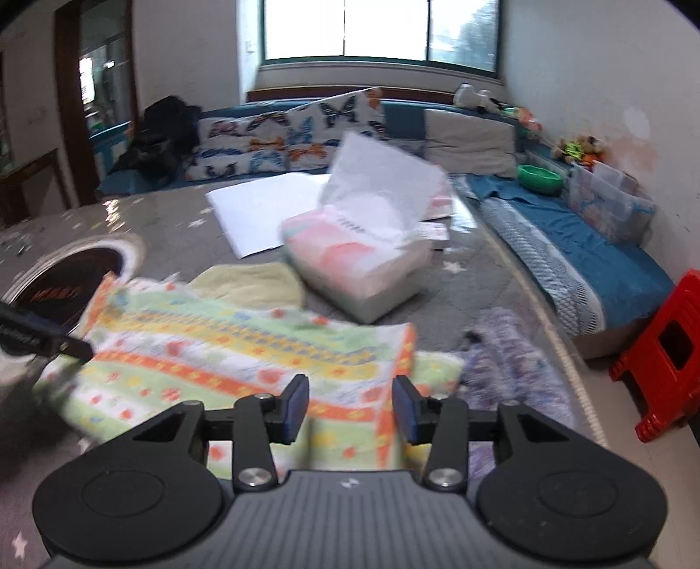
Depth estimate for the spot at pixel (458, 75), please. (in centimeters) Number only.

210.6

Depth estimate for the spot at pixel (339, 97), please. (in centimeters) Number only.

158.9

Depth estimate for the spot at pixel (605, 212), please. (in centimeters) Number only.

108.1

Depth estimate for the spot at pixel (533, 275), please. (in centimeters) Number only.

99.7

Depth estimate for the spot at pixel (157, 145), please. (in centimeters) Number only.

129.4

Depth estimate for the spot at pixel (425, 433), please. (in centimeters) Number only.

8.8

